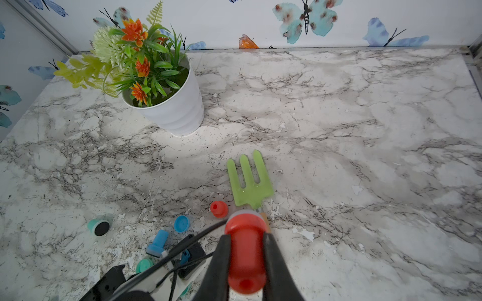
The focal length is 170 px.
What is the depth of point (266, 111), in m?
0.364
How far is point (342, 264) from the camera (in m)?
0.239
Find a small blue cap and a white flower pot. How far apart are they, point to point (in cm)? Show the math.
Small blue cap: pixel (181, 223), depth ≈ 29.4 cm
White flower pot: pixel (178, 115), depth ≈ 29.4 cm
Gap across the image ≈ 17.5 cm
Depth gap = 29.4 − 29.4 = 0.0 cm
Distance = √(gap across the image² + depth gap²) = √(17.5² + 0.0²) = 17.5 cm
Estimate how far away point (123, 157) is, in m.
0.378
